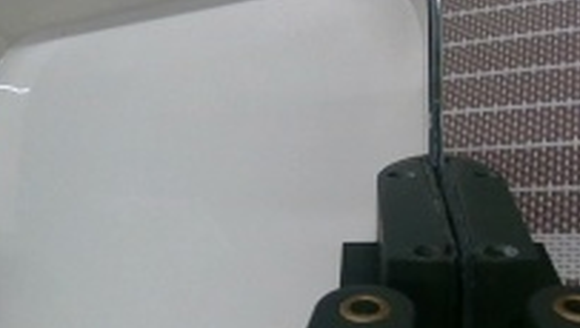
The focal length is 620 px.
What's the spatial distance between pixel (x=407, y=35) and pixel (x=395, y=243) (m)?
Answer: That's roughly 0.083 metres.
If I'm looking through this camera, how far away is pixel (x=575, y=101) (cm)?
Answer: Somewhere near 15.2 centimetres.
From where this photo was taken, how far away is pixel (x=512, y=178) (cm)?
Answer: It's roughly 15.0 centimetres from the lens.
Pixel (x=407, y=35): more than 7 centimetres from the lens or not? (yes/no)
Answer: yes
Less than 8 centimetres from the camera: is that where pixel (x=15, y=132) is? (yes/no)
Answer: no
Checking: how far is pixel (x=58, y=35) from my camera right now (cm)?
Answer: Somewhere near 19.9 centimetres.
